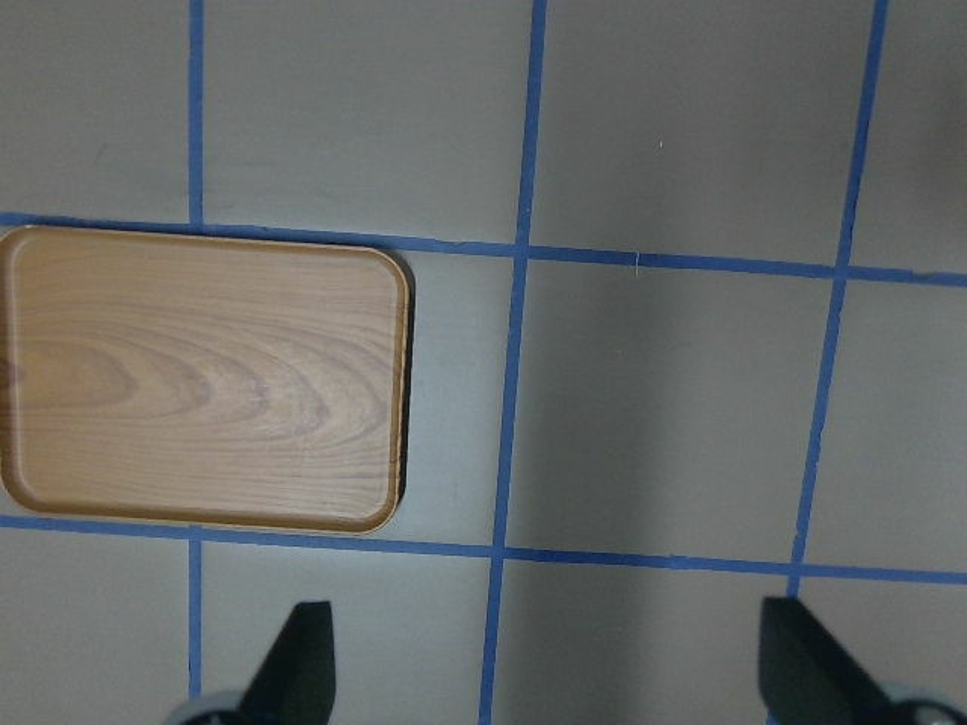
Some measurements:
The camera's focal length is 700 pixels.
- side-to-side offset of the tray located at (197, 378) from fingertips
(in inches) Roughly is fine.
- It's 9 in to the left.
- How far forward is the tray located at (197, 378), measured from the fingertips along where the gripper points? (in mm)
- Around 377 mm forward.
